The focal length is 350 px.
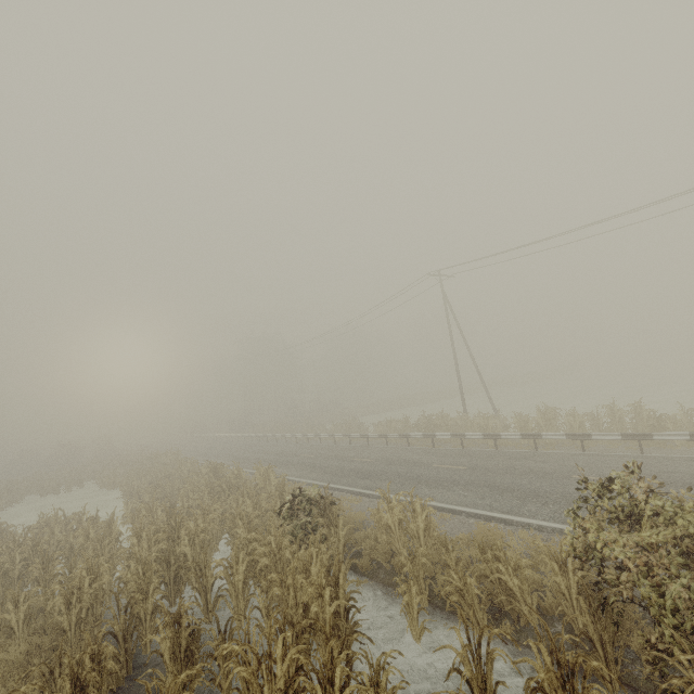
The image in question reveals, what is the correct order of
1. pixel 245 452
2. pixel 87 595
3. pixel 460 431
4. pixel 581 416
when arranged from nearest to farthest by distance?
pixel 87 595, pixel 581 416, pixel 460 431, pixel 245 452

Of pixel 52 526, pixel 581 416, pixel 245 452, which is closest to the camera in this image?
pixel 52 526

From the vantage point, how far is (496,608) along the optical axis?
22.3 feet

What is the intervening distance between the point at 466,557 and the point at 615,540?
3599mm

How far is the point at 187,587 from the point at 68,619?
3.10 m

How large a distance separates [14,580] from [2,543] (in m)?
3.06

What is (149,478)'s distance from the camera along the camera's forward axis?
24266 millimetres

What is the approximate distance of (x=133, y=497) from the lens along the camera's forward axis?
775 inches

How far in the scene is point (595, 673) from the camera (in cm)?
494

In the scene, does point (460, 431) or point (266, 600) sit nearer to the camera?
point (266, 600)

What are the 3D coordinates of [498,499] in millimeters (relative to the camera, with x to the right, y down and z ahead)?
(4928, 4963, 11305)

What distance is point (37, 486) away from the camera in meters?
30.0

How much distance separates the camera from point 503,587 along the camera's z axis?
6.65 m

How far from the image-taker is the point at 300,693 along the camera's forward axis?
5.09 metres

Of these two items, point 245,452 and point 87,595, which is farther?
point 245,452

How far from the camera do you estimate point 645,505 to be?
511 cm

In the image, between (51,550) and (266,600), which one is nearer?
(266,600)
